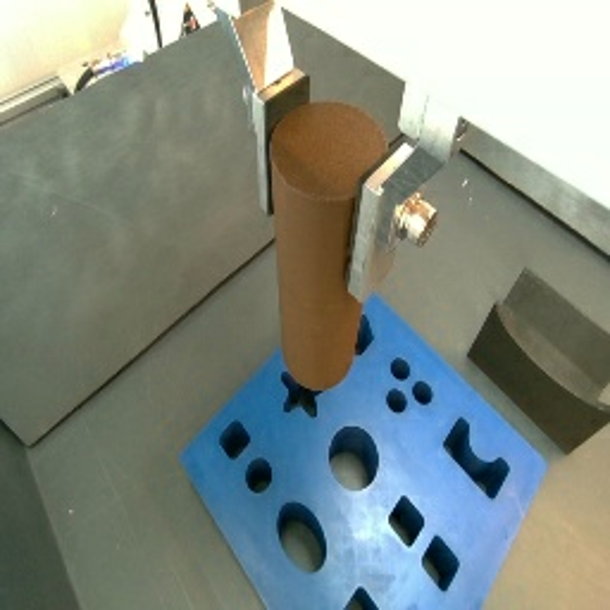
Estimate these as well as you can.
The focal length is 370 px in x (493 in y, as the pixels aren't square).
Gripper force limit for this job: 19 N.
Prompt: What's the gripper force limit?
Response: The gripper force limit is 19 N.

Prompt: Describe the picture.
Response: A metal gripper holds a brown cylinder upright above a blue board with variously shaped holes, with a dark curved block lying nearby on a grey surface.

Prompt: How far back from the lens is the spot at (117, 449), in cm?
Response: around 37.9cm

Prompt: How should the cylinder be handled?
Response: Keep it gripped firmly by its sides and upright, and line it up with a matching round hole before lowering it.

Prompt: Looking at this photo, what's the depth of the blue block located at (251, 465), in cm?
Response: around 32.5cm

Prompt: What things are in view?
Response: A brown cylinder, metal gripper jaws, a blue board with shaped holes, a dark block with a curved side, and grey panels.

